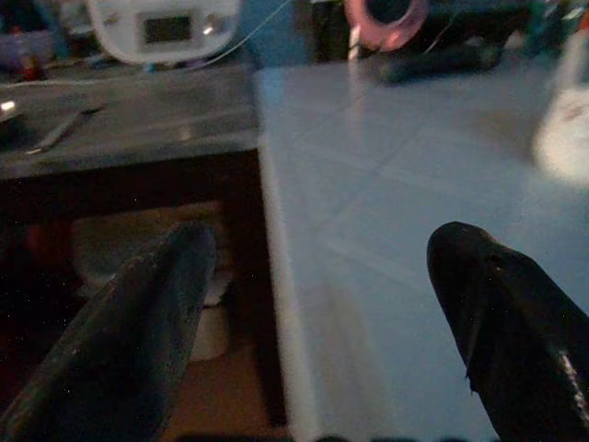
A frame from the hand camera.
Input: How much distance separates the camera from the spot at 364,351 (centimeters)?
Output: 17.1 centimeters.
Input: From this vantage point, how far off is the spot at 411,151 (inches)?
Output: 13.5 inches.
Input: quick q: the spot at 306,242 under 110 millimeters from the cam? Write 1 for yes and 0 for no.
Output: 0
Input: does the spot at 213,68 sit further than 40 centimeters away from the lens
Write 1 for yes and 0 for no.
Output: 1
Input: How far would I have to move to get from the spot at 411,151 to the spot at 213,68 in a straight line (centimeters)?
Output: 48.2 centimeters.
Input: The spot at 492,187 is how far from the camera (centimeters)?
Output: 28.1 centimeters.
